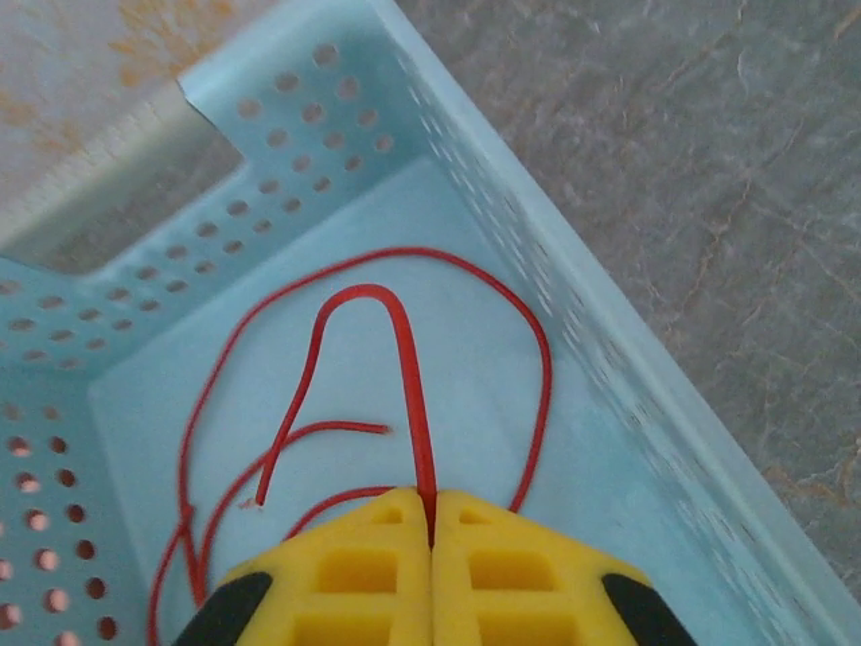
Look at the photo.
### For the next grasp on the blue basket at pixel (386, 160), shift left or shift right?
The blue basket at pixel (386, 160)? left.

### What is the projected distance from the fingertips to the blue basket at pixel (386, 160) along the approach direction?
15.0 cm more.

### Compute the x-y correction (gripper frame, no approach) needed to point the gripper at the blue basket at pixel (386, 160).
It's 2.0 cm left and 3.7 cm up.

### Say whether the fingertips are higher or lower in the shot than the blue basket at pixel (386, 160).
The fingertips are lower in the shot.

